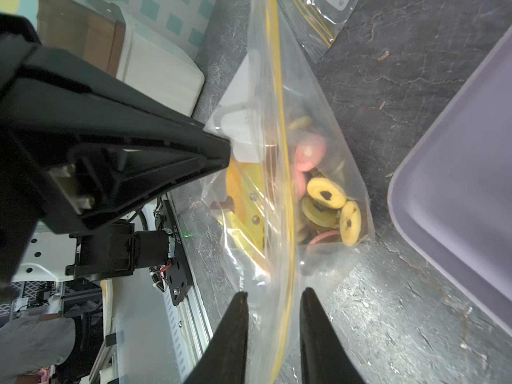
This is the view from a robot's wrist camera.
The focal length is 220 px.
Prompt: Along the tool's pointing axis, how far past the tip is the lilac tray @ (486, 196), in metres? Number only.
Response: 0.049

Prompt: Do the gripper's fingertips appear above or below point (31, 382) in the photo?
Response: above

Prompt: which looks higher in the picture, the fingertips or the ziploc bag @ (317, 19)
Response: the ziploc bag @ (317, 19)

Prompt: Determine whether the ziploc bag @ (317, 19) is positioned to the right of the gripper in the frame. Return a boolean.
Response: true

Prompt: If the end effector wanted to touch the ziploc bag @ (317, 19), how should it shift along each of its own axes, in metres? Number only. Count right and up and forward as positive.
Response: (+0.049, +0.134, +0.222)

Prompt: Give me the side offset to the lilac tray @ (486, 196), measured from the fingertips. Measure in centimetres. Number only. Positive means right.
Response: +12.7

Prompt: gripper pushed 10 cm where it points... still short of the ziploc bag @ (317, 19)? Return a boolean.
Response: true

